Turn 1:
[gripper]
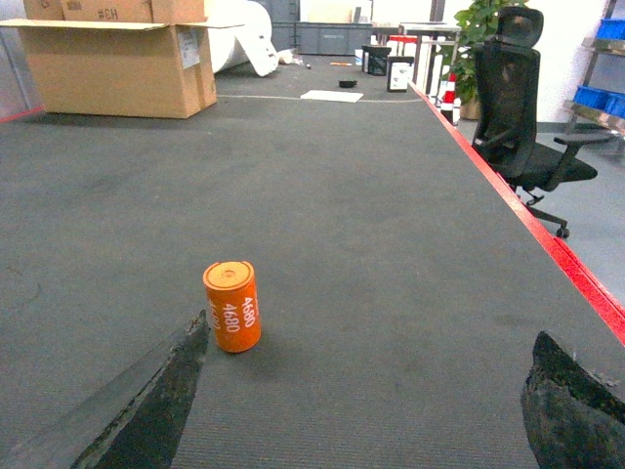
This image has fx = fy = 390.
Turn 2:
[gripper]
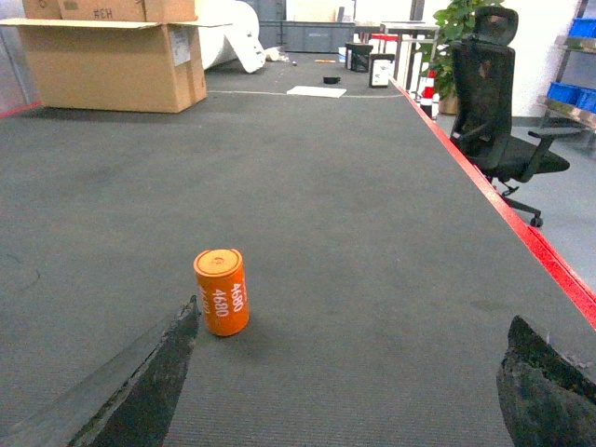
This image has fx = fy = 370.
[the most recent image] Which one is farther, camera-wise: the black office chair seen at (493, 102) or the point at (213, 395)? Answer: the black office chair seen at (493, 102)
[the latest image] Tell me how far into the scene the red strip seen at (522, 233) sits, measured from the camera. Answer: 58.0 cm
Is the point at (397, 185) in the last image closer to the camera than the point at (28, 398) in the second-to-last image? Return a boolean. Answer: false
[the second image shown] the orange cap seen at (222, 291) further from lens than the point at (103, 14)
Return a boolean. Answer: false
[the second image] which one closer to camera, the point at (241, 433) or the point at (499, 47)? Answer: the point at (241, 433)
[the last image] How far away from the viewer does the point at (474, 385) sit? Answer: 34.0 cm
